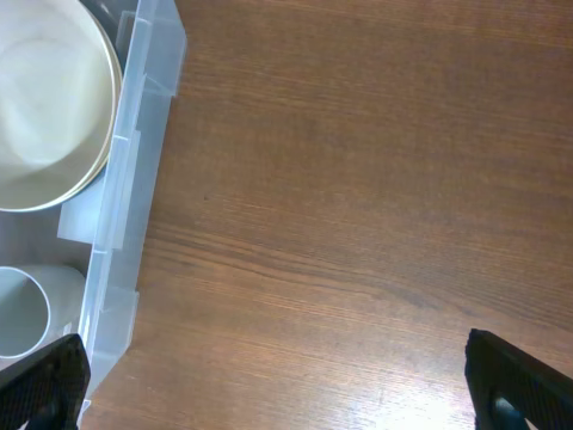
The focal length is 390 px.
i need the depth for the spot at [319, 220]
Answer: Approximately 39.5 centimeters
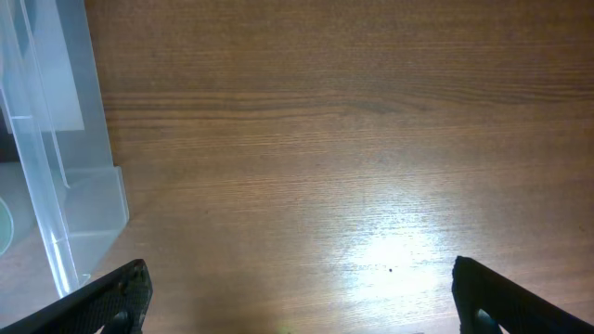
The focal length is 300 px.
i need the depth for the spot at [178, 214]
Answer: Approximately 33.7 centimeters
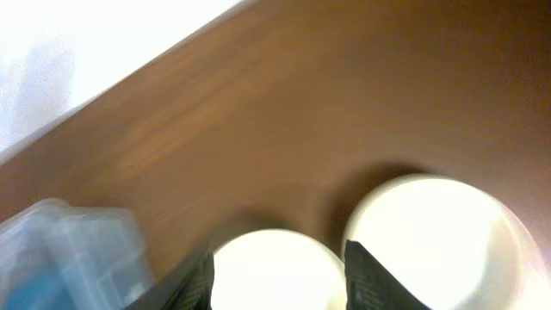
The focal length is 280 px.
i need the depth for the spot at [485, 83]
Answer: Approximately 38.7 centimeters
